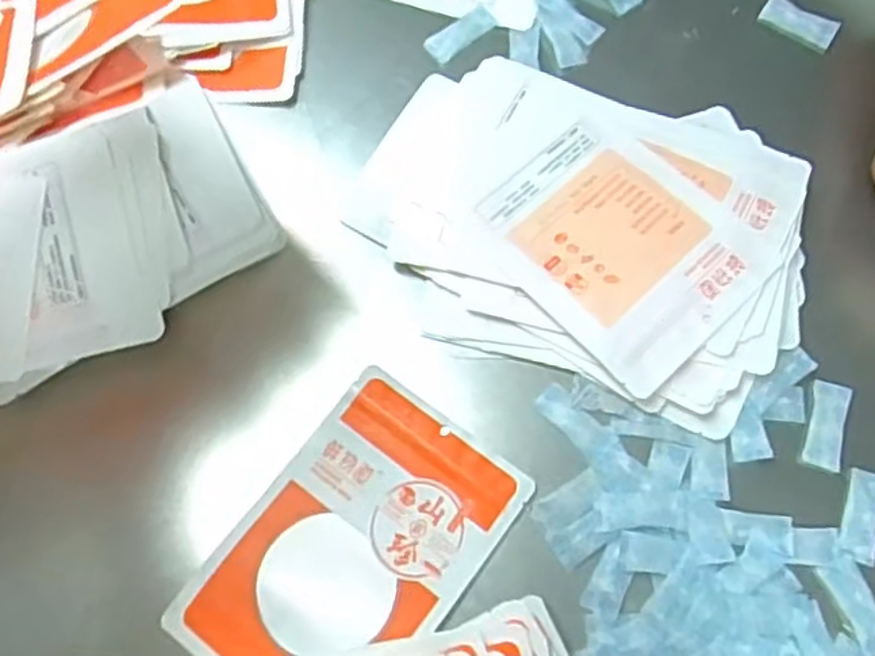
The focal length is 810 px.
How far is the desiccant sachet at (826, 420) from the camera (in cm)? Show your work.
Edge pixels: (833, 383), (819, 469)
Physical size ≈ 6.8 cm
Size in the image = √((833 - 819)² + (469 - 383)²) = 87 px
Depth = focal length · physical size / size in the image = 810 · 6.8 / 87 = 63.3 cm
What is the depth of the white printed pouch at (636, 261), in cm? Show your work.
Edge pixels: (466, 96), (716, 331)
Physical size ≈ 27.9 cm
Size in the image = √((716 - 466)² + (331 - 96)²) = 343 px
Depth = focal length · physical size / size in the image = 810 · 27.9 / 343 = 65.9 cm
